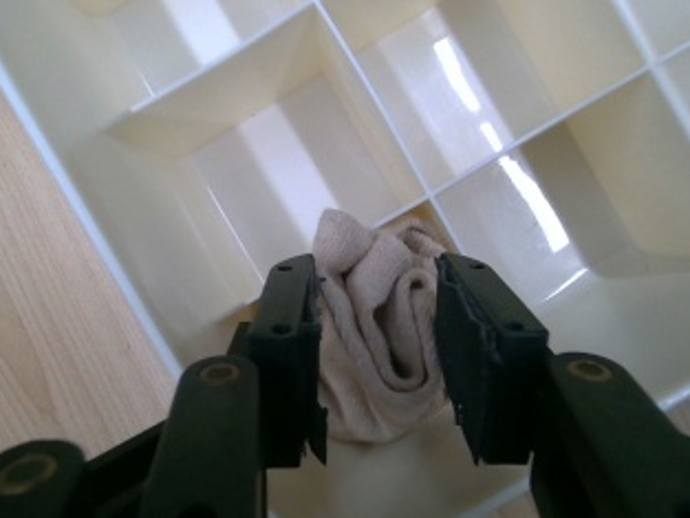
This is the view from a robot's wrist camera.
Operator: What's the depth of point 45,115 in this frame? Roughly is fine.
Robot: 10 centimetres
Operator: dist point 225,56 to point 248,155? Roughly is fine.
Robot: 5 centimetres
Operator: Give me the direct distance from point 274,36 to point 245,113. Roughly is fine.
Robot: 4 centimetres
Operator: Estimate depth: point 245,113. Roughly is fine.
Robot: 16 centimetres
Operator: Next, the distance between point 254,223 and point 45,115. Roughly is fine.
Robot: 8 centimetres
